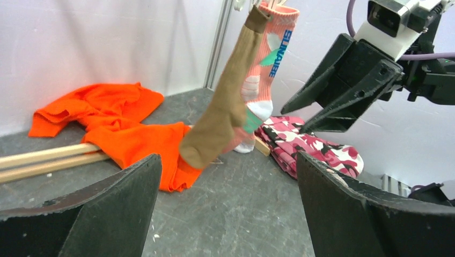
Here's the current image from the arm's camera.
**How far must you still advance to be level with the brown sock @ (209, 136), in inches? Return JSON.**
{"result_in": 7.5}

**Is the salmon-pink knit sock @ (280, 26) still farther away than 7.4 inches along the line the tool tip is pointing? Return JSON.**
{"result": true}

**Figure out whether the salmon-pink knit sock @ (280, 26) lies left or right of the hand. Return JSON.**
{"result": "right"}

